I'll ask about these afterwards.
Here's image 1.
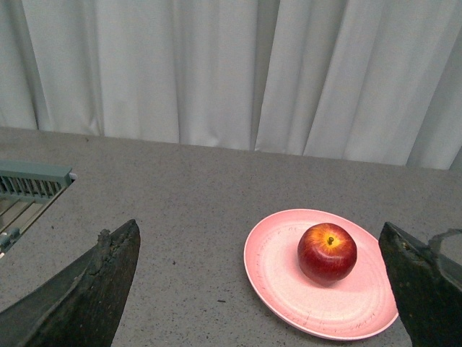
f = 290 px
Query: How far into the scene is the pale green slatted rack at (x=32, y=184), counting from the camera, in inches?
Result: 24.9 in
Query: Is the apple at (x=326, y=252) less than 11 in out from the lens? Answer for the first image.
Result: nope
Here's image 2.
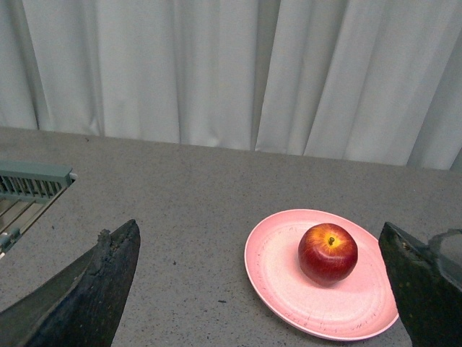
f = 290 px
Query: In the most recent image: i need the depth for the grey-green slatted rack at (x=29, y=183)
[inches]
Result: 24.9 in
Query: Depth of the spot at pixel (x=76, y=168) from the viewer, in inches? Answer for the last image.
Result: 25.4 in
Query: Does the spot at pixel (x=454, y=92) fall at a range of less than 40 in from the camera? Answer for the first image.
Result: yep
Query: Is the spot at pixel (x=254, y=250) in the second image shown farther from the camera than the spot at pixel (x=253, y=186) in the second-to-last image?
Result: nope
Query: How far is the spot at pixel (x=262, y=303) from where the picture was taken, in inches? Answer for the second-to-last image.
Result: 15.3 in
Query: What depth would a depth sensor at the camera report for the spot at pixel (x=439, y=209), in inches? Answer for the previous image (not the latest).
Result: 23.6 in
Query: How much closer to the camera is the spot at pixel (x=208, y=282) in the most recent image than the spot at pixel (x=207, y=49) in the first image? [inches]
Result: 8.9 in
